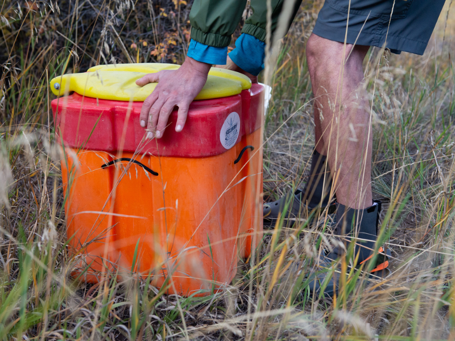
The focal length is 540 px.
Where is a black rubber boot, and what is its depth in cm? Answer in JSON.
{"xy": [361, 247], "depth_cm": 119.4}
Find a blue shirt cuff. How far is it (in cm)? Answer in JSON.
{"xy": [248, 54], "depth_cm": 132.0}
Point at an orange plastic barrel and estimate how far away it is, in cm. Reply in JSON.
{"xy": [160, 179], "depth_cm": 106.5}
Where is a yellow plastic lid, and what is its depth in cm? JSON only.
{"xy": [128, 87], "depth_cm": 104.9}
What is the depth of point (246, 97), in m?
1.154
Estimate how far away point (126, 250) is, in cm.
114.0
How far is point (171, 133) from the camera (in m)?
1.024
